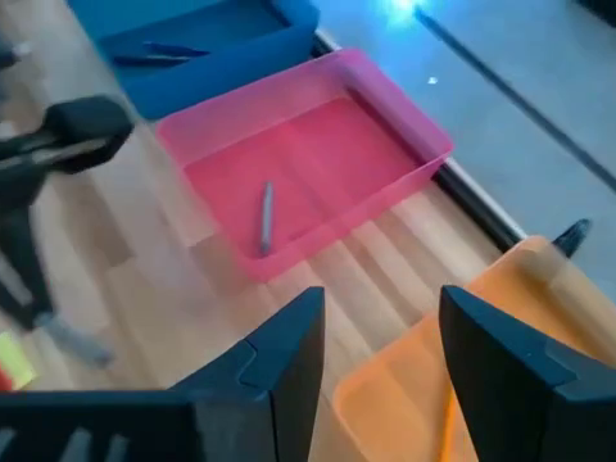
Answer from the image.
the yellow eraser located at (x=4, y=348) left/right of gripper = left
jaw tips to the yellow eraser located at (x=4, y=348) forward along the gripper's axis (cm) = 19.1
